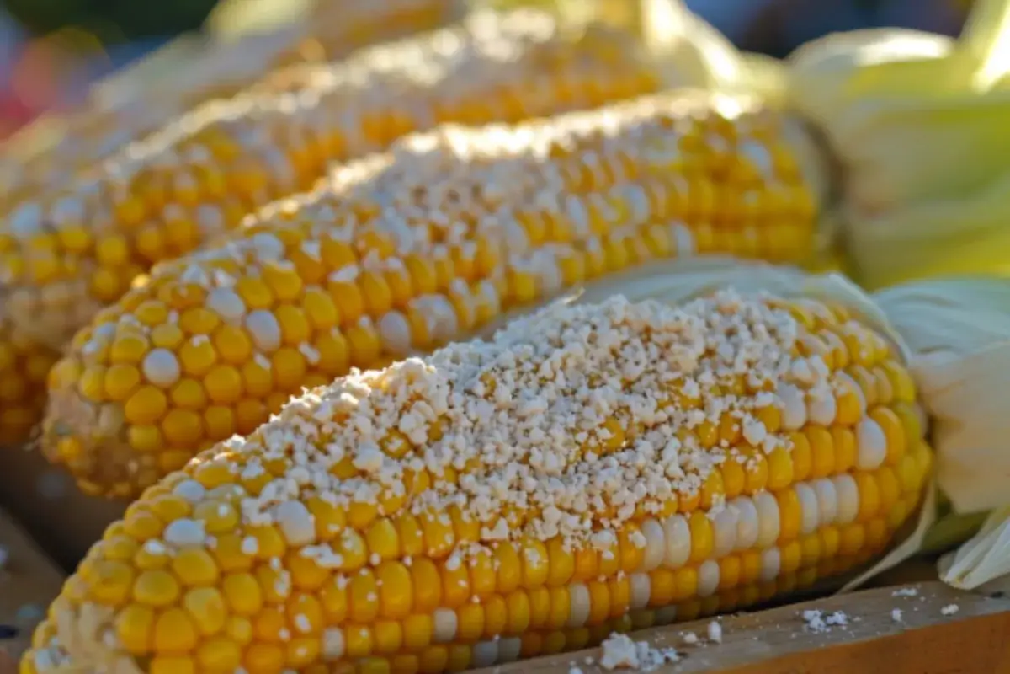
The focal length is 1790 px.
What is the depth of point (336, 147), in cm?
43.7
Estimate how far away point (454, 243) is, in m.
0.376
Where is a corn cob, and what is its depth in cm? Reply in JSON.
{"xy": [412, 264], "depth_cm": 37.0}
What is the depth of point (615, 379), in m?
0.333
